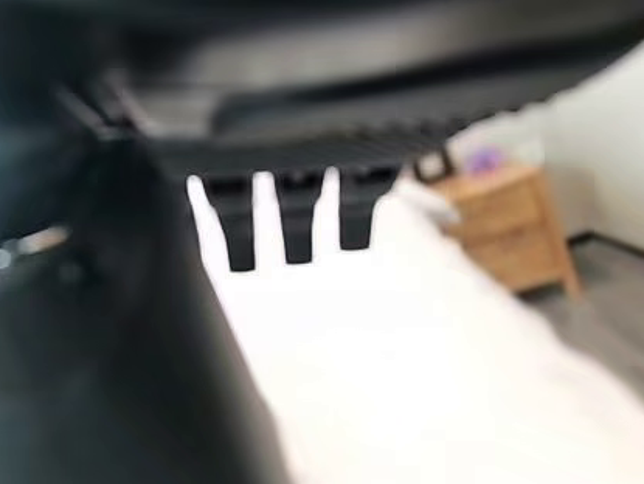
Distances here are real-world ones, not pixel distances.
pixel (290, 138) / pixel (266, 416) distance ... 4 cm.
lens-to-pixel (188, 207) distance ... 7 cm.
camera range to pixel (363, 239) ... 15 cm.
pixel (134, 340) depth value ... 6 cm.
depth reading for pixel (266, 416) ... 8 cm.
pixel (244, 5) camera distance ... 4 cm.
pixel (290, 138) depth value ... 6 cm.
